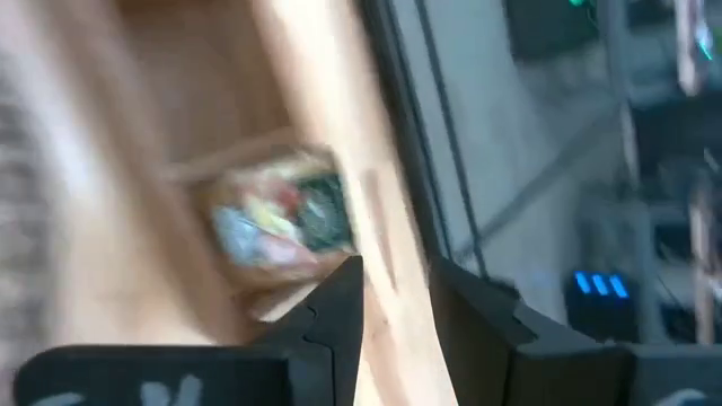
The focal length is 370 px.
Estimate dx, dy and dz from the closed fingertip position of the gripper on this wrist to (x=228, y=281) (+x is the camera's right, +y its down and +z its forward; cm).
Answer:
(-7.8, 2.0, 7.5)

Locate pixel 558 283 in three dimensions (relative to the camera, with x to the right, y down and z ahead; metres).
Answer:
(1.587, 0.643, 2.950)

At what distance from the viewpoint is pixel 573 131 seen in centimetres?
305.0

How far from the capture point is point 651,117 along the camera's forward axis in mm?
3079

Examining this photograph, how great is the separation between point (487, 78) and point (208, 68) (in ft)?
7.333

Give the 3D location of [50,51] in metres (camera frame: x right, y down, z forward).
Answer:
(-0.131, -0.064, 0.152)

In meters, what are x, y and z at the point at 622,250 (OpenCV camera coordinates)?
(2.092, 0.378, 2.932)

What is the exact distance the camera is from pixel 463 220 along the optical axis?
197.2cm

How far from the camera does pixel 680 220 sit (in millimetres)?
2572

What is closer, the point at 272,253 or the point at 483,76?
the point at 272,253

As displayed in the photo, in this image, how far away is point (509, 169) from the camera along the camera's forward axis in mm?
2346

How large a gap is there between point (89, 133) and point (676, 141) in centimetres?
395.3

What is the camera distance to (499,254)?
2252mm

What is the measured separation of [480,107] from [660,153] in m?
2.104

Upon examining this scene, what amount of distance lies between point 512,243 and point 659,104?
1.943 metres

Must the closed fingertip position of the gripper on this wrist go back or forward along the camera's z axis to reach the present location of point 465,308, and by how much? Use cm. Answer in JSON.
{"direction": "back", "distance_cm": 3.1}

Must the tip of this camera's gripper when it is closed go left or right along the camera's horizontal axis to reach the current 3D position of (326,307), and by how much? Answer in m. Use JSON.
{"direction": "left", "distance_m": 0.018}

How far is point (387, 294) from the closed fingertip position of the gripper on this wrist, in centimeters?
19.8

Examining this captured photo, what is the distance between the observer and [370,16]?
0.905 feet

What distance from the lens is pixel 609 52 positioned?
2328 mm

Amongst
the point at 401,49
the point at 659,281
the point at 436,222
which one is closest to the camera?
the point at 401,49

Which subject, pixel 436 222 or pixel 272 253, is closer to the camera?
pixel 272 253

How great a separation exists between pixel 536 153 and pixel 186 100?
2.808 m

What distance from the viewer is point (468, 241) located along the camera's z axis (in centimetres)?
201.8

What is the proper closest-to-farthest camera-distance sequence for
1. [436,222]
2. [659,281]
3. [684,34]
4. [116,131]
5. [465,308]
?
[465,308], [116,131], [436,222], [684,34], [659,281]

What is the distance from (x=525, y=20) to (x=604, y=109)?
121.4 cm

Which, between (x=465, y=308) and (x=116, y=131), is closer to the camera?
(x=465, y=308)
